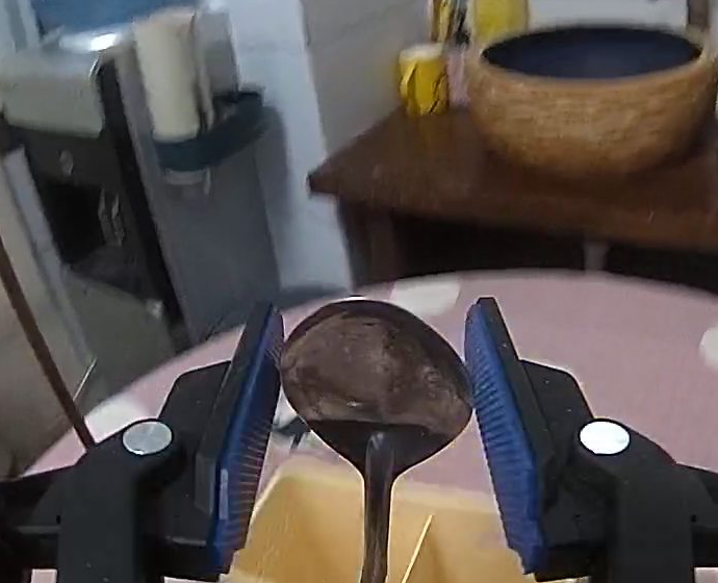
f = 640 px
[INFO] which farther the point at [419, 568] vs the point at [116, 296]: the point at [116, 296]
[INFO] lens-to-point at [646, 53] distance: 88.1 cm
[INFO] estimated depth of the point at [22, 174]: 104.7 cm
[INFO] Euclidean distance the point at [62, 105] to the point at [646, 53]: 90.6 cm
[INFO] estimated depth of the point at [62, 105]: 85.2 cm
